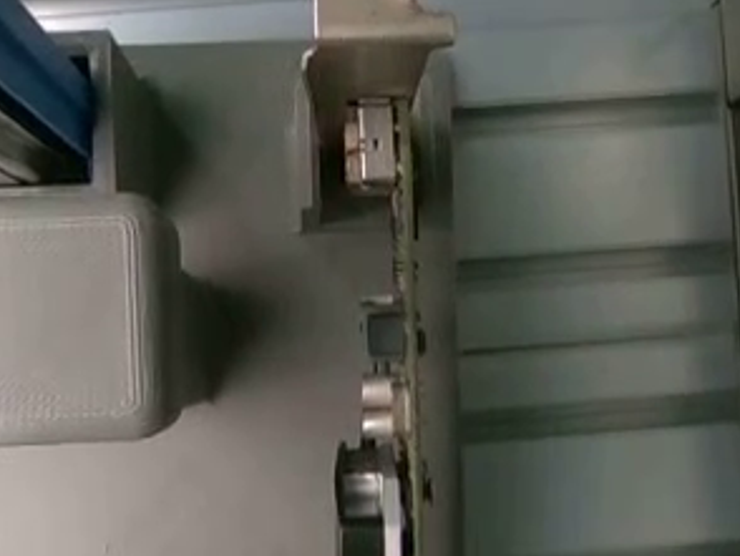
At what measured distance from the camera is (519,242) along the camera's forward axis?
10.36 inches

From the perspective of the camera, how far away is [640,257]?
26.4 centimetres

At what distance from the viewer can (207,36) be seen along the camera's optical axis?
265 millimetres

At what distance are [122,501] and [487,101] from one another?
141 mm

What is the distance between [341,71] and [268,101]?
0.107 metres

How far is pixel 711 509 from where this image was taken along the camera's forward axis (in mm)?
259

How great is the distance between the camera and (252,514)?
250 millimetres

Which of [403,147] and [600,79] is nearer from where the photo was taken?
[403,147]

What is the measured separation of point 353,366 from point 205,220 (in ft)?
0.174

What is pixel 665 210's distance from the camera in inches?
10.43

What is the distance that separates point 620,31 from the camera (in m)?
0.268

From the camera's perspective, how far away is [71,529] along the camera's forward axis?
247 mm

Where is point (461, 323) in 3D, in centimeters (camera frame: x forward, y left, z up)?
(26.1, -2.4, -1.2)

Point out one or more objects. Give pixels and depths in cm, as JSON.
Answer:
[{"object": "gpu", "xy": [396, 461], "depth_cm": 17.9}]

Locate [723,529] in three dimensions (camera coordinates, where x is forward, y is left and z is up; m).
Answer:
(0.259, -0.093, -0.066)

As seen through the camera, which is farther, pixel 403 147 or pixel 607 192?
pixel 607 192

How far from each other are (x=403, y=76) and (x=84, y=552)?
155 millimetres

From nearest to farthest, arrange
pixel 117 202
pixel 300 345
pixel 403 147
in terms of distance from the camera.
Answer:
pixel 117 202 < pixel 403 147 < pixel 300 345
